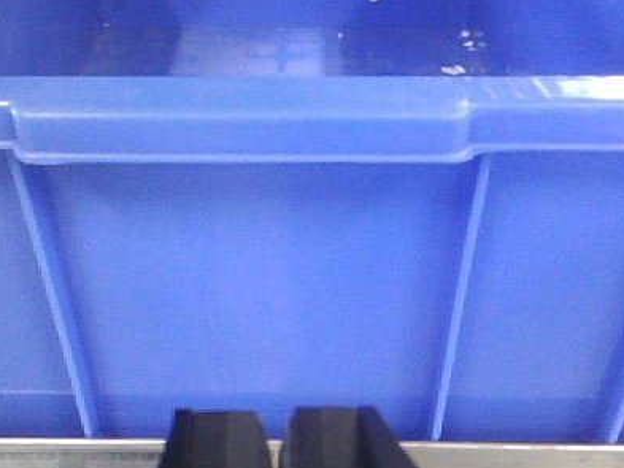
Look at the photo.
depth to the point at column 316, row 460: 98 mm
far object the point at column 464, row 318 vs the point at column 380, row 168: the point at column 464, row 318
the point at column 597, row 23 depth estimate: 399 mm
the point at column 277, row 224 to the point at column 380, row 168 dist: 38 mm
